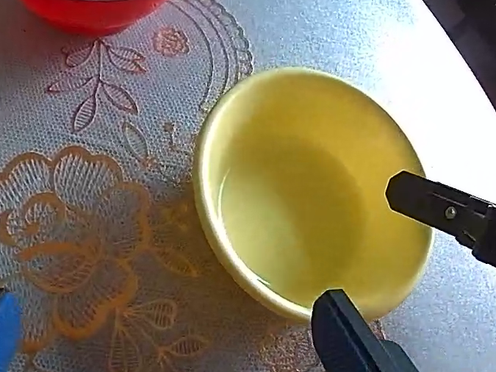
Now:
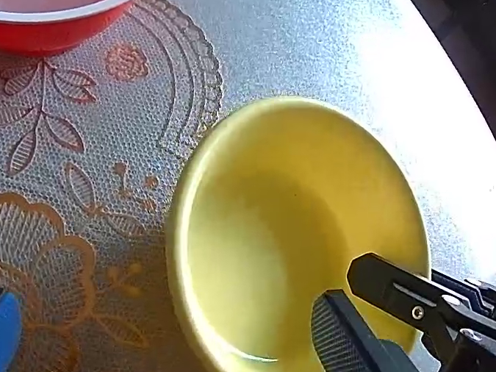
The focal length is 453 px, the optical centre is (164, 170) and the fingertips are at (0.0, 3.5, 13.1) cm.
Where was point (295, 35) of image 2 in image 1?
[313, 21]
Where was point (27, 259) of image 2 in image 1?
[91, 201]
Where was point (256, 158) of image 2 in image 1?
[273, 120]
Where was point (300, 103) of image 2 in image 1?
[309, 72]
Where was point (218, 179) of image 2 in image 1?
[240, 137]
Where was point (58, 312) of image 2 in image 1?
[118, 245]
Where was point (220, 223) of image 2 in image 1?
[247, 176]
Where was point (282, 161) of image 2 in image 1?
[298, 123]
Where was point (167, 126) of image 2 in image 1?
[207, 93]
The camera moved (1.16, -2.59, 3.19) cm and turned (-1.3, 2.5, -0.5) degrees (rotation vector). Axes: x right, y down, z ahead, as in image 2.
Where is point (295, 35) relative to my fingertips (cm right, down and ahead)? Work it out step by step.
In image 1: (313, 21)
Lens distortion: too large to triangulate
Depth by eye ≈ 25.1 cm
Right of the camera ≈ 7.7 cm
Down from the camera ≈ -8.0 cm
From the fingertips = (right, down, depth) − fingertips = (7.7, -8.0, 25.1) − (0.0, 3.5, 13.1) = (7.7, -11.5, 12.0) cm
Is that point where the fingertips would close? no
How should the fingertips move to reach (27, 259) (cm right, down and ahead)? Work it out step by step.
In image 1: (91, 201)
Lens distortion: small
With the camera's turn undone = (91, 201) rotated by (1.3, -2.5, 0.5) degrees = (70, 190)
Disparity in y = 190 − 259 = -69 px
Pixels from centre = 190 − 170 = 20 px
Depth = (focal length × move down − pixels from centre × move ahead) ÷ disparity = (453 × (-2.59) − 20 × 3.19) ÷ (-69) = (-1173.27 − 63.8) ÷ (-69) = -1237.07 ÷ (-69) = 17.9 cm
Right of the camera ≈ -5.7 cm
Down from the camera ≈ 3.7 cm
From the fingertips = (right, down, depth) − fingertips = (-5.7, 3.7, 17.9) − (0.0, 3.5, 13.1) = (-5.7, 0.2, 4.8) cm
Is that point where the fingertips would close? no
